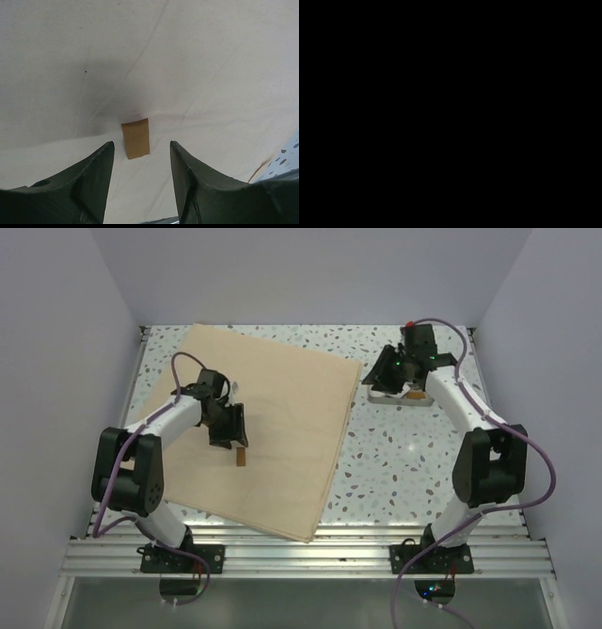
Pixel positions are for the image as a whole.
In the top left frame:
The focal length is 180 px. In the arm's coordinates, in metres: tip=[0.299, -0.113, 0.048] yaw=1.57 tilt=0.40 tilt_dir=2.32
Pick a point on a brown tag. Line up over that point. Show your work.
Brown tag: at (136, 138)
Spot straight below the gripper: (134, 123)
Error right in the picture ~ 0.001 m
Error up in the picture ~ -0.018 m
Picture right, in the arm's axes = (cos(yaw), sin(yaw)) = (cos(1.57), sin(1.57)) = (0.001, 1.000)
Picture up, in the arm's axes = (-sin(yaw), cos(yaw)) = (-1.000, 0.001)
Move = error right * picture right + error up * picture up = 0.001 * (0.001, 1.000) + (-0.018) * (-1.000, 0.001) = (0.018, 0.001) m
Goal = tip + move = (0.299, -0.113) + (0.018, 0.001) = (0.317, -0.112) m
Distance to move = sqrt(0.018**2 + 0.001**2) = 0.018 m
Lined up before the move (within 0.02 m)? 0.018 < 0.02, so yes
